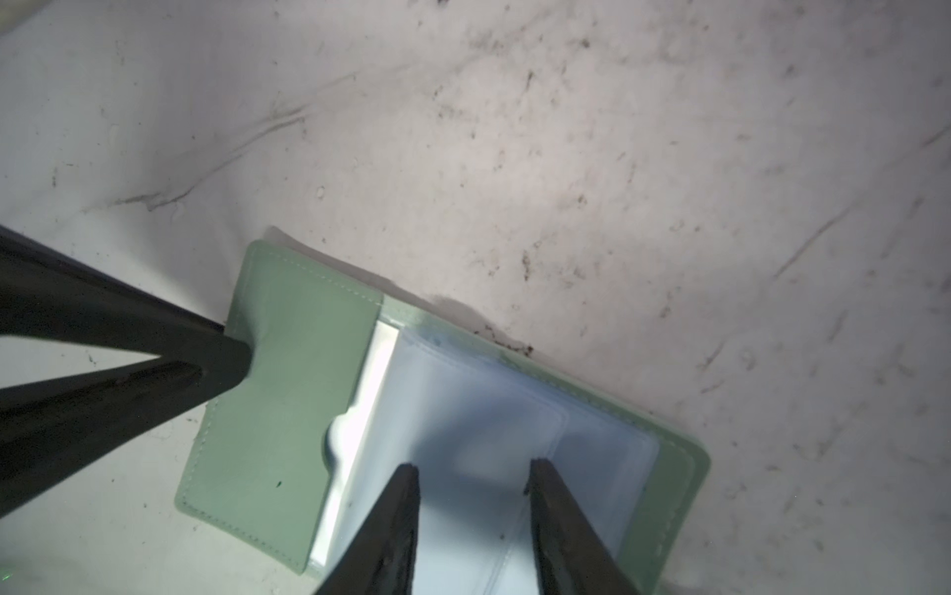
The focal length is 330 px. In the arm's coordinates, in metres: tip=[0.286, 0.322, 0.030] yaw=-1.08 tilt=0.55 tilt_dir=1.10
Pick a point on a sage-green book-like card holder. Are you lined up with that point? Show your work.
Sage-green book-like card holder: pixel (371, 387)
Where the gripper would land: (482, 462)
Error right in the image: about -0.039 m
Error up in the image: about 0.018 m
Image right, in the arm's axes = (cos(yaw), sin(yaw)) = (cos(-1.08), sin(-1.08)) = (0.471, -0.882)
Image up, in the arm's axes = (-sin(yaw), cos(yaw)) = (0.882, 0.471)
Move = error right * image right + error up * image up = -0.039 * (0.471, -0.882) + 0.018 * (0.882, 0.471) = (-0.002, 0.043) m
New position = tip + move = (0.286, 0.322) + (-0.002, 0.043) = (0.284, 0.365) m
Length of the move = sqrt((-0.002)^2 + 0.043^2) = 0.043 m
Lined up (within 0.02 m)? 0.043 >= 0.02, so no
